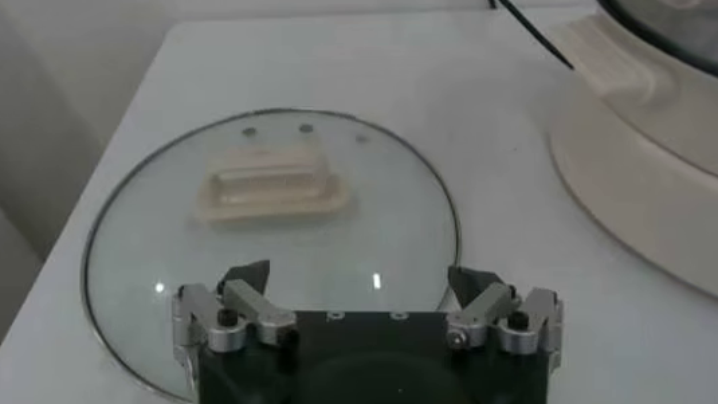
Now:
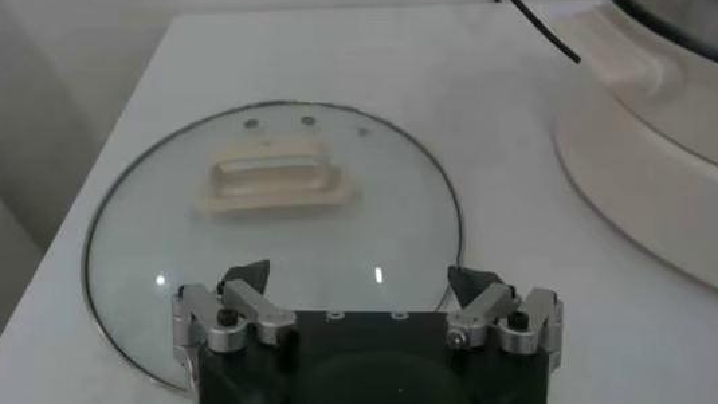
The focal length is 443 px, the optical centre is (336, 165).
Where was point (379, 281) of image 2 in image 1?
[377, 286]
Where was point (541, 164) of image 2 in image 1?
[537, 171]
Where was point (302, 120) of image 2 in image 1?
[300, 127]
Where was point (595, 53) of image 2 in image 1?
[587, 62]
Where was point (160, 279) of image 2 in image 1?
[159, 287]
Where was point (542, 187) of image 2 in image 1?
[538, 194]
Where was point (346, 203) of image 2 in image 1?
[344, 211]
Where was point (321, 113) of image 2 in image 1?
[319, 121]
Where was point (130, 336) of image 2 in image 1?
[129, 344]
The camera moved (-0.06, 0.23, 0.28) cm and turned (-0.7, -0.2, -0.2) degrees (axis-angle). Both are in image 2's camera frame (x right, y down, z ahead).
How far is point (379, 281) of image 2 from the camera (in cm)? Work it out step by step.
Match in image 1: (377, 286)
Lens distortion: small
Corrected for the turn = (377, 286) rotated by (0.7, 0.2, 0.2) degrees = (378, 280)
Disparity in x = 378 − 379 = -1 px, too small to triangulate
Depth ≈ 30.0 cm
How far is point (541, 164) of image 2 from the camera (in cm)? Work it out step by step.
Match in image 1: (537, 171)
Lens distortion: small
Corrected for the turn = (537, 171) rotated by (0.7, 0.2, 0.2) degrees = (539, 166)
Disparity in x = 539 − 541 = -2 px, too small to triangulate
Depth ≈ 38.6 cm
